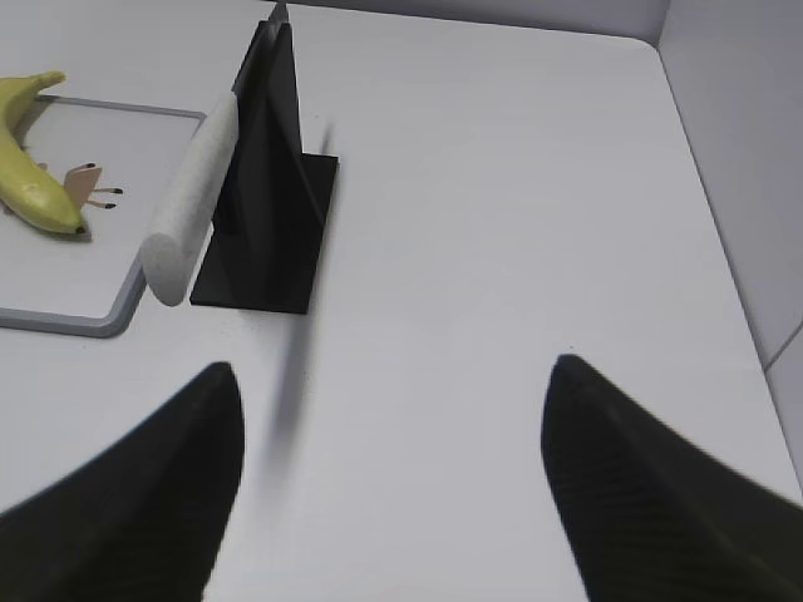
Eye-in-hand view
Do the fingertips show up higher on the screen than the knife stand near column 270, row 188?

no

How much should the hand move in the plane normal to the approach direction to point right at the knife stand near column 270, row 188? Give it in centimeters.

7.7 cm left and 3.8 cm down

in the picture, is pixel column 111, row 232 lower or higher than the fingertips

higher

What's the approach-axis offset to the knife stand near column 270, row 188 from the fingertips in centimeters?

28.7 cm

